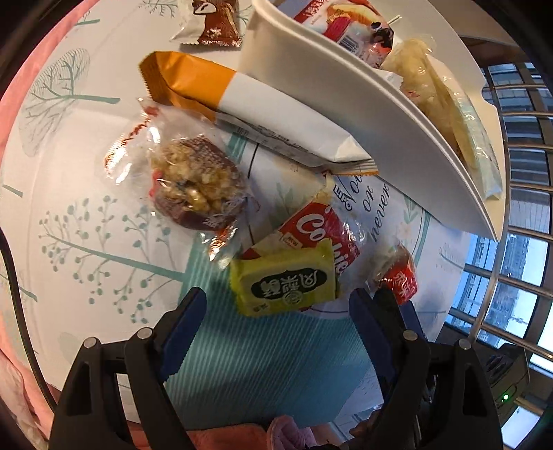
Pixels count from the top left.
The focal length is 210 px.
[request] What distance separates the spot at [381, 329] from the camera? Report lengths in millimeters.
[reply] about 76 mm
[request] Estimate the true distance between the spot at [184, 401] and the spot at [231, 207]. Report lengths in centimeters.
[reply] about 18.4 cm
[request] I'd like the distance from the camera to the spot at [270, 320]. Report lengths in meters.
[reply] about 0.155 m
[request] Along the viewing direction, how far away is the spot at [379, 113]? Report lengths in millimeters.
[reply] about 72 mm
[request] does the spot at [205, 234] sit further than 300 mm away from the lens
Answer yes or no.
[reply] no
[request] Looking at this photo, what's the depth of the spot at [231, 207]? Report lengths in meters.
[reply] about 0.105 m
